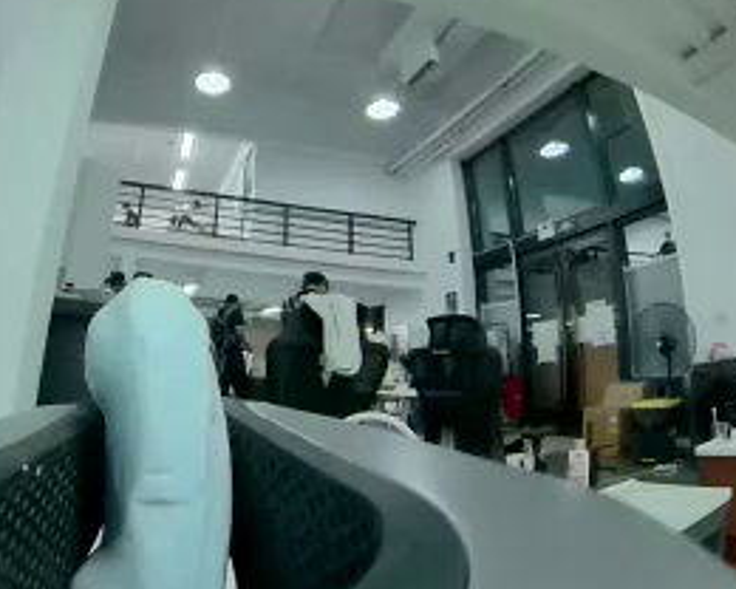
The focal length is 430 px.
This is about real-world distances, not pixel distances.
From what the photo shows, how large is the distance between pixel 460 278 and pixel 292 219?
2819mm

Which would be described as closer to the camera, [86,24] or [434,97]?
[86,24]

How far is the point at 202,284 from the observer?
6489mm

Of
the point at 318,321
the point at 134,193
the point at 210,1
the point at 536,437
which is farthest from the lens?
the point at 134,193

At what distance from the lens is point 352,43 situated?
5177 millimetres

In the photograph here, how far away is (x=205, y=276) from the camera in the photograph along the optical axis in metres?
6.522

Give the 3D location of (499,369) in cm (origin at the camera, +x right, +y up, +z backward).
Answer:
(58.4, -33.2, -207.1)

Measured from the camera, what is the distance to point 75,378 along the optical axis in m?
0.977

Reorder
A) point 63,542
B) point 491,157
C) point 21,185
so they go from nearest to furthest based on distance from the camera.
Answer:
1. point 63,542
2. point 21,185
3. point 491,157

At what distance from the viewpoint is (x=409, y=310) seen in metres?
7.792

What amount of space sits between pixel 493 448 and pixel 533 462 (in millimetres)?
218

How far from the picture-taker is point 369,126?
700.1cm

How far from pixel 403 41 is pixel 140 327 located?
6121mm

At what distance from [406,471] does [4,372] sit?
924mm

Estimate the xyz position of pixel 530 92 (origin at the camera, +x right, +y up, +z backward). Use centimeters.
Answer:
(236.1, 255.6, -577.1)

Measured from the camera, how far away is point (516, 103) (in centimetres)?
599.4

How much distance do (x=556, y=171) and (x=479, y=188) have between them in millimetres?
1533

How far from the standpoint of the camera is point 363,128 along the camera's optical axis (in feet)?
23.206

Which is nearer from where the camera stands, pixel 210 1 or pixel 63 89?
pixel 63 89

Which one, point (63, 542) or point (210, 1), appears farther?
point (210, 1)

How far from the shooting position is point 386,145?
768.3cm

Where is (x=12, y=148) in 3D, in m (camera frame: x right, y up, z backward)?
(-0.774, 0.312, -0.690)

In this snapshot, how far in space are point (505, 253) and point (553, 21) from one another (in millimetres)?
5112
